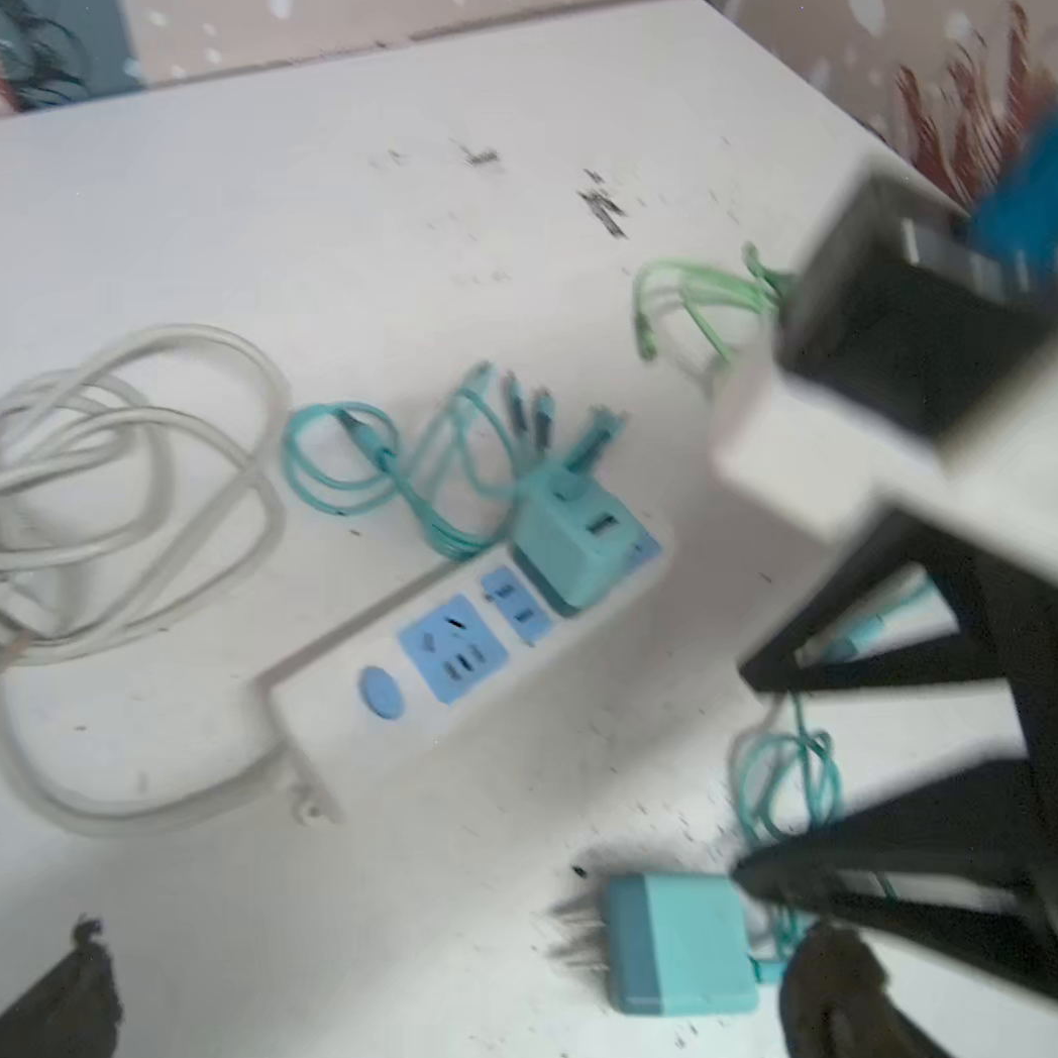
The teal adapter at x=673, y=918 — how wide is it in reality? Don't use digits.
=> five centimetres
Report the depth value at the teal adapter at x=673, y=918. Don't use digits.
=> twenty-three centimetres
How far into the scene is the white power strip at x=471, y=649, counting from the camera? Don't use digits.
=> twenty-seven centimetres
